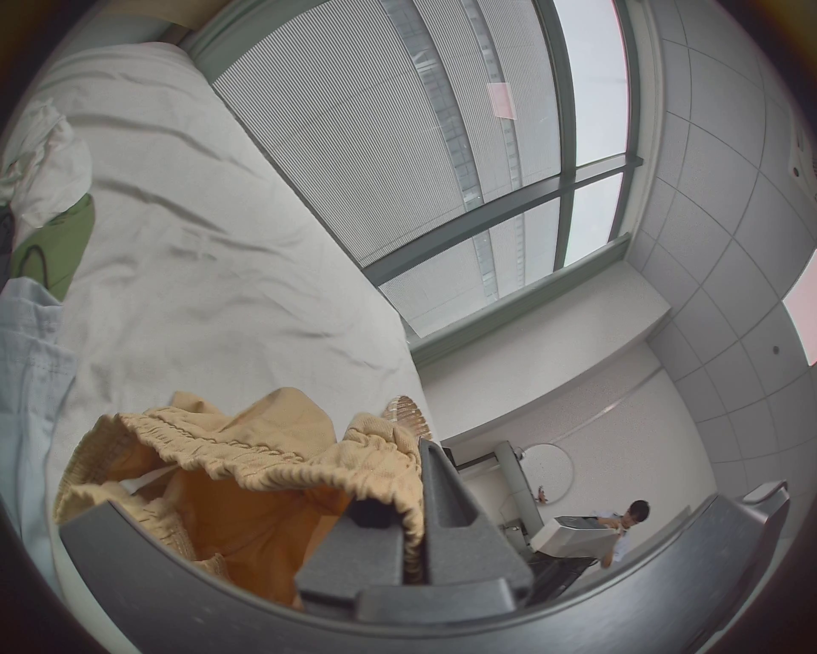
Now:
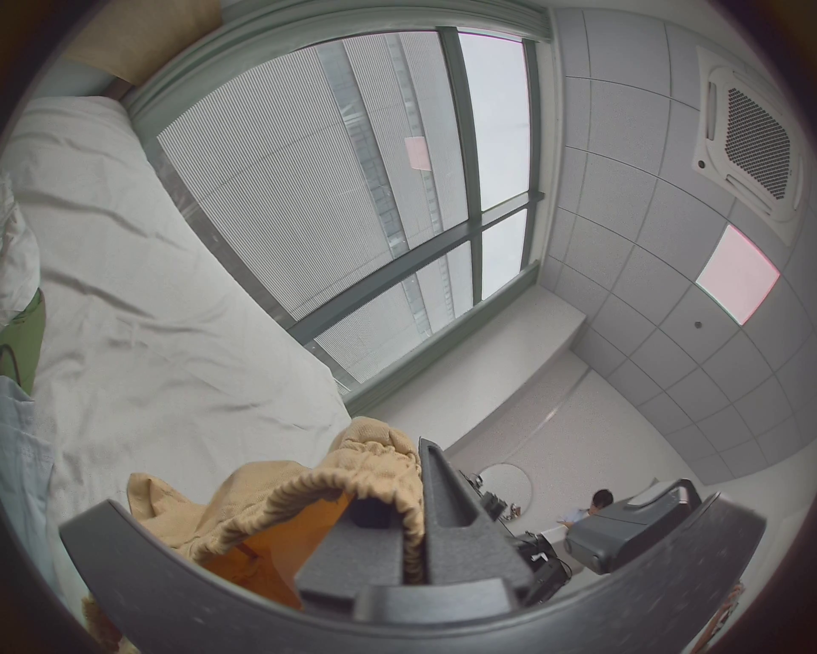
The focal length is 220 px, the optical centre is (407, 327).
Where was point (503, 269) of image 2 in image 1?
[589, 237]
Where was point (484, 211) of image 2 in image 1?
[578, 166]
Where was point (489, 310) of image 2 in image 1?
[568, 279]
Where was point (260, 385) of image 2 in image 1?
[334, 317]
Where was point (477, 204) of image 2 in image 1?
[572, 155]
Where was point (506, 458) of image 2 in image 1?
[555, 440]
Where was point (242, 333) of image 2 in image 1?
[319, 265]
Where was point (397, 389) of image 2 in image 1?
[461, 347]
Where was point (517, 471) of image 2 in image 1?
[563, 455]
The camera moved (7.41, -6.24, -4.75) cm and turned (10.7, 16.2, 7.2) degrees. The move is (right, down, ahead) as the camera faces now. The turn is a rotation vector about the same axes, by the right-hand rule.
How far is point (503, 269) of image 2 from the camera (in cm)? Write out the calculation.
Match in image 1: (589, 237)
Lens distortion: too large to triangulate
Estimated depth ≈ 234.6 cm
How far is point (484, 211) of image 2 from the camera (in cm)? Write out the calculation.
Match in image 1: (578, 166)
Lens distortion: too large to triangulate
Estimated depth ≈ 175.1 cm
